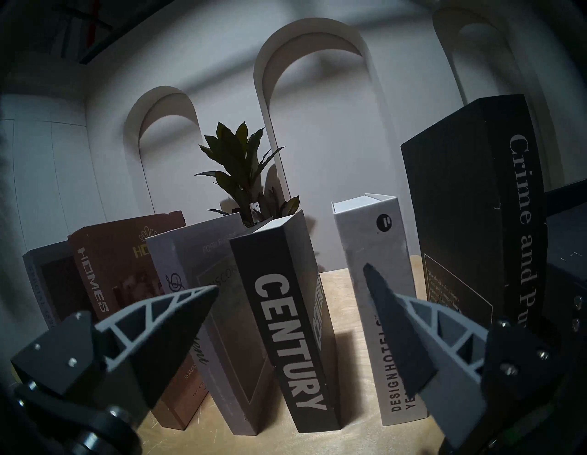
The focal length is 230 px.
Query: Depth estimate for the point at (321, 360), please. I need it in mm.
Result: approx. 194 millimeters
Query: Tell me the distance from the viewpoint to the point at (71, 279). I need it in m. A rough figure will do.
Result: approx. 0.24 meters
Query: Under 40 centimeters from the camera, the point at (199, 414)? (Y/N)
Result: Y
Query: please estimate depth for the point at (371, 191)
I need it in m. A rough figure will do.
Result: approx. 1.60 meters
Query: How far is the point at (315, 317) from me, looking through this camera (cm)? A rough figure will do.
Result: approx. 21 centimeters
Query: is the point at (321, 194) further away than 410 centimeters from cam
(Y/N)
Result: N
